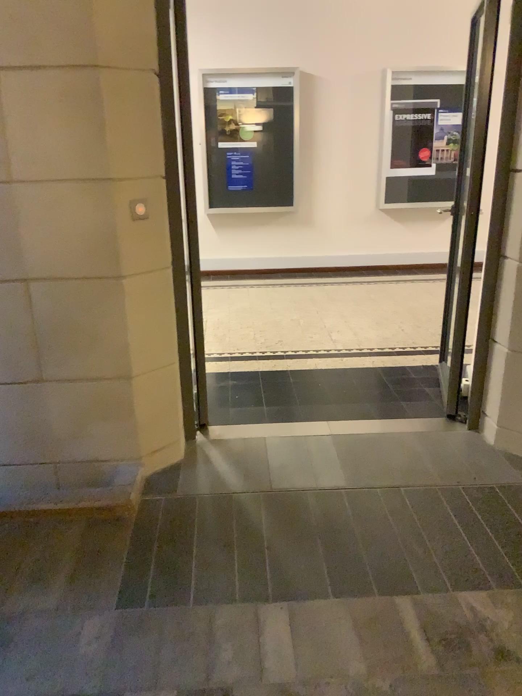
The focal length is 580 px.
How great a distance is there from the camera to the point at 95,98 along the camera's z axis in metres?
2.13

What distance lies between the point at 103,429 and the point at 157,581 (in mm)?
792

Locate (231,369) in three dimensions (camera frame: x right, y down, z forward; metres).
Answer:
(-0.19, 0.20, 3.89)

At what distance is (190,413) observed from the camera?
9.75 ft

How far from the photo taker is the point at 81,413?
2.54 meters

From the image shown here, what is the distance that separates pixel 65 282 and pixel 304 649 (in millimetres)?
1605

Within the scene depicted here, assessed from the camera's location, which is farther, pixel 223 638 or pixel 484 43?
pixel 484 43

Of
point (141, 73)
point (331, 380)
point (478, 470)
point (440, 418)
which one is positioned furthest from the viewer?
point (331, 380)

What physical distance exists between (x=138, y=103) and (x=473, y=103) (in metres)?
1.52

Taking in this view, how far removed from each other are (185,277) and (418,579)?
5.40 ft

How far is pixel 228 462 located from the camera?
275cm

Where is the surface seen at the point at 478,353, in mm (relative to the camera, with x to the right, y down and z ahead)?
(1098, 66, 2904)

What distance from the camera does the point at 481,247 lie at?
2.78m

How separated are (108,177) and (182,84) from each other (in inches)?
24.6

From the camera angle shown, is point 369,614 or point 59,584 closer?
point 369,614

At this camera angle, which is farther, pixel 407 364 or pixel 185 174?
pixel 407 364

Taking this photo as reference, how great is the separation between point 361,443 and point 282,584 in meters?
1.08

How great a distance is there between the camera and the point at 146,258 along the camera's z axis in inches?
94.7

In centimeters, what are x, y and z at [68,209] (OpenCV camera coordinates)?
(-75, -51, 225)

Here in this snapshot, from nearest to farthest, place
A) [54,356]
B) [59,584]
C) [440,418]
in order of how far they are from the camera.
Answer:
[59,584]
[54,356]
[440,418]

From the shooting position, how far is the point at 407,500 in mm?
2438

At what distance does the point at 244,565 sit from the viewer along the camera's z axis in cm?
208

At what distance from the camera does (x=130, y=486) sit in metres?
2.52
